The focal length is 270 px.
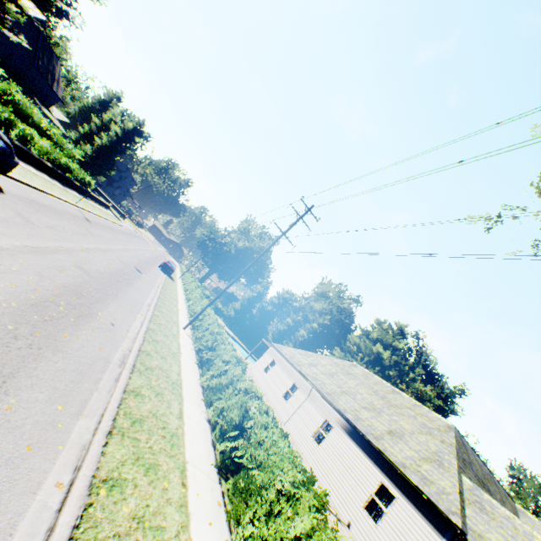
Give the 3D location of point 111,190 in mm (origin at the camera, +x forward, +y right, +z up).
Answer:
(70750, -41676, 20893)

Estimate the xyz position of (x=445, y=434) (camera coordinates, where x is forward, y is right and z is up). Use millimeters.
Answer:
(15773, 10179, -9587)

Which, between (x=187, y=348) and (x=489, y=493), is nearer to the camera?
(x=187, y=348)

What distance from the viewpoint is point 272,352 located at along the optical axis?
2781 centimetres

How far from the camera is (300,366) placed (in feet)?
76.6

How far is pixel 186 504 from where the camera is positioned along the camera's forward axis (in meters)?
4.93

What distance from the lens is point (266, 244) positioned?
250 feet

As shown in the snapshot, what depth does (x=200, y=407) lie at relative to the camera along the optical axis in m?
9.06

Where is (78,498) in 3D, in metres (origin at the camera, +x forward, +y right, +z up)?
(3.45, -2.45, -2.90)

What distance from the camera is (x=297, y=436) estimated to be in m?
17.8

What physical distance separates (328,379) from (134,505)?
19343 millimetres

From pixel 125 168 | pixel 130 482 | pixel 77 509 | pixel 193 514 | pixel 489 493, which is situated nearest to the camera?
pixel 77 509

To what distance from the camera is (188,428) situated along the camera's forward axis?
23.9ft

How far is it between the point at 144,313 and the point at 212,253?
5624cm

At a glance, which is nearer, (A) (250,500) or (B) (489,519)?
(A) (250,500)

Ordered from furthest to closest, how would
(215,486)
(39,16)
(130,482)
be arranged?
(39,16) > (215,486) > (130,482)

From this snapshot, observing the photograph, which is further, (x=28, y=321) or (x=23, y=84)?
(x=23, y=84)

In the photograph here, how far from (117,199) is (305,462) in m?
77.1

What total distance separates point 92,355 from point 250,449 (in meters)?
4.44

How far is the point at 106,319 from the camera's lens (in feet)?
29.0

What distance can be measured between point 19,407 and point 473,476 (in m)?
20.4

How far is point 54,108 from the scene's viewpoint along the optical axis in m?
72.8

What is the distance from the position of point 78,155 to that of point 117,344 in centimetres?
2612
